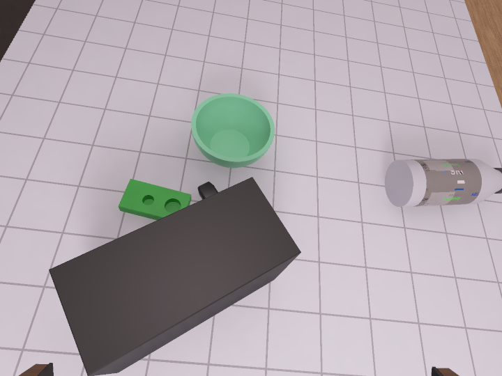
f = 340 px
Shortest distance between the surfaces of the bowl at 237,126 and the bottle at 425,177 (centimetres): 13.9 cm
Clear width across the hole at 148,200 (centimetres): 1.1 cm
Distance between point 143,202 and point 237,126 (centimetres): 13.5 cm
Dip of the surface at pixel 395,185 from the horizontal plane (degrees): 90°
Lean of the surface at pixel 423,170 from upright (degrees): 86°
